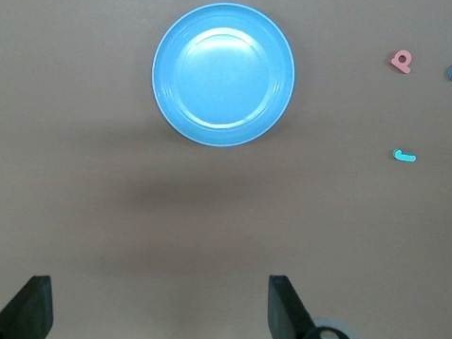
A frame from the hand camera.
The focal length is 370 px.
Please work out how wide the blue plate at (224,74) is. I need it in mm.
Around 197 mm across.
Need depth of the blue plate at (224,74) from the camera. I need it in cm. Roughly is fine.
53 cm from the camera.
